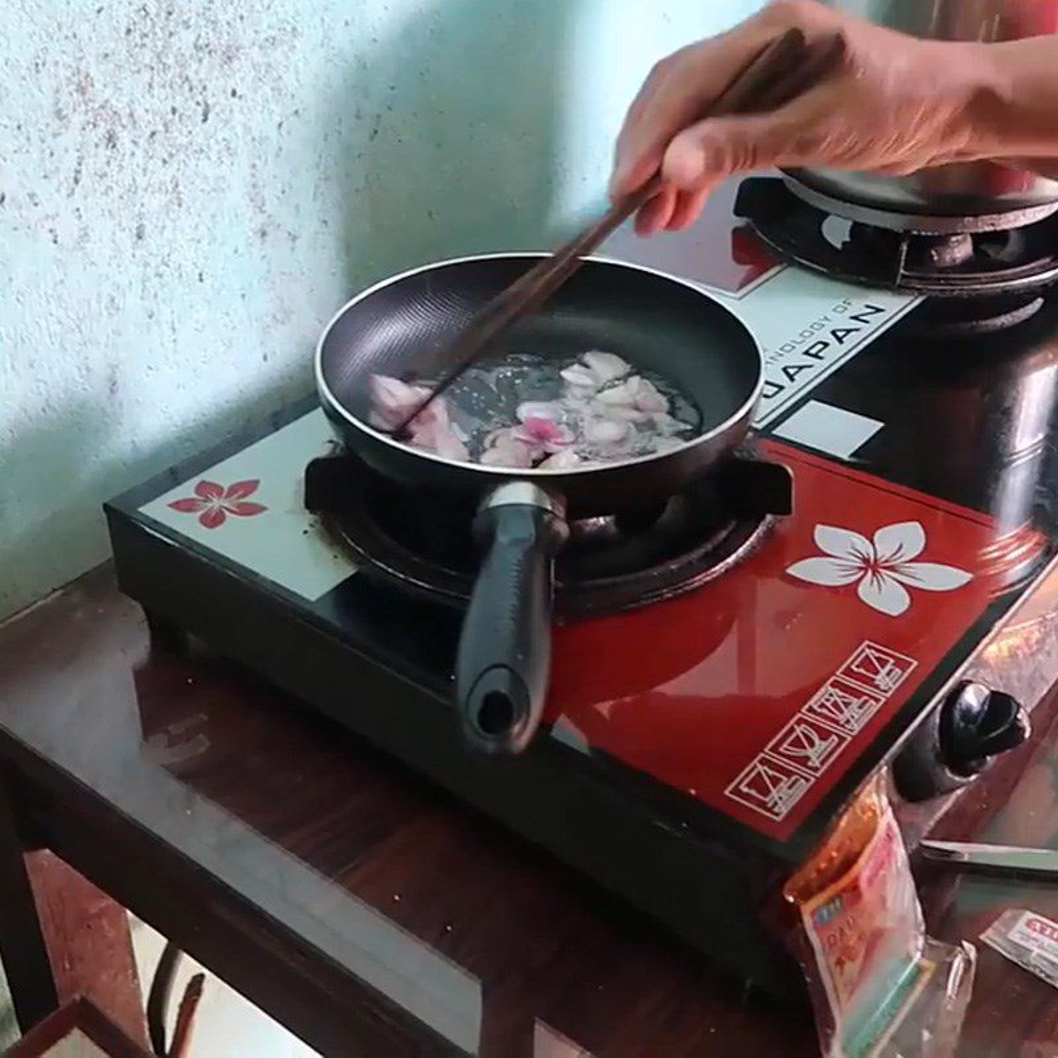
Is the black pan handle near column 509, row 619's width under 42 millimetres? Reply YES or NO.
YES.
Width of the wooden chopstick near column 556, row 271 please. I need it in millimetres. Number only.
6
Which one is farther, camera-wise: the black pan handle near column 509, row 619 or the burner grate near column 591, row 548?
burner grate
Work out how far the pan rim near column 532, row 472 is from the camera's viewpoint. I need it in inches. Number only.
35.9
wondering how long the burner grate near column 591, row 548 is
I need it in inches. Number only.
7.9
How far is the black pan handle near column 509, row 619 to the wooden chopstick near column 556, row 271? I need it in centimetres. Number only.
21.7
